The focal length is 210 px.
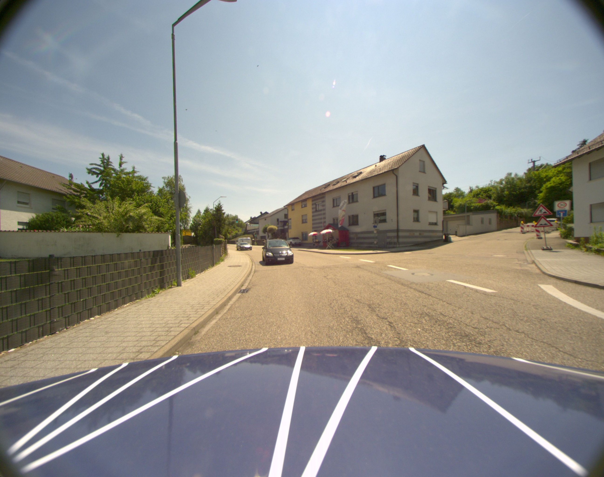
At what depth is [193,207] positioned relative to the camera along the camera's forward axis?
103 ft

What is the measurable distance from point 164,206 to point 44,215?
12056 millimetres

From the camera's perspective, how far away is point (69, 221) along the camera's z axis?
21.6m

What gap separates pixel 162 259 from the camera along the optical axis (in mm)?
6395

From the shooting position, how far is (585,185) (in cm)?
1409

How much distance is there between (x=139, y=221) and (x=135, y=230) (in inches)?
30.2

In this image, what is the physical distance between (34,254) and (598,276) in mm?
26607

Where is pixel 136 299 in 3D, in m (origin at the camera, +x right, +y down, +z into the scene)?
(-4.21, 1.48, 5.35)

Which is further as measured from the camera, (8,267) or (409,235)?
(409,235)

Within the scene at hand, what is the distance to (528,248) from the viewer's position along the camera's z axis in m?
15.6

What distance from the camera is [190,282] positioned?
26.1 ft

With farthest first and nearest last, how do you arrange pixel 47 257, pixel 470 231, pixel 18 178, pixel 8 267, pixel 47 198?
pixel 470 231 > pixel 47 198 > pixel 18 178 > pixel 47 257 > pixel 8 267

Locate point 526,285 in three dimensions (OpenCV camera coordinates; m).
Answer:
(6.72, 1.34, 6.39)

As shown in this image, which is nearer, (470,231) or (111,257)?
(111,257)

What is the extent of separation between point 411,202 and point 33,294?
79.6 feet

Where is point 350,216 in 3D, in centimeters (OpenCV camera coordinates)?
(597, -311, 2656)

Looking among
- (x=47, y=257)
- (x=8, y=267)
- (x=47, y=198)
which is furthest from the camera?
(x=47, y=198)

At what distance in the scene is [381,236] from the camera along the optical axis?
22506mm

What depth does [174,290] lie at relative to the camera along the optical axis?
6.80 metres

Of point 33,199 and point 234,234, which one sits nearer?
point 33,199

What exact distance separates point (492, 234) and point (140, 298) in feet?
124

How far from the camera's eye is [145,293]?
5.62 meters

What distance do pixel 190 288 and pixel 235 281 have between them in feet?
5.43
